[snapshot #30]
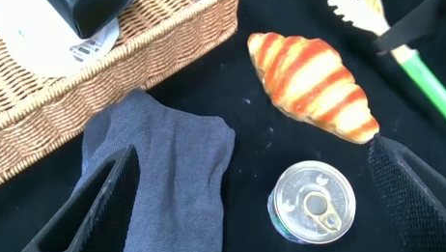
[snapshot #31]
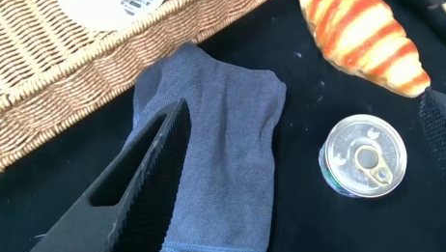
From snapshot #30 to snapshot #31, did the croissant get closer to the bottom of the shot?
no

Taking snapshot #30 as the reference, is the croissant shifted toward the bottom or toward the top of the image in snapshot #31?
toward the top

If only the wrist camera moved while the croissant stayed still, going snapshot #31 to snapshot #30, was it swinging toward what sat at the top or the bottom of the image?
the top

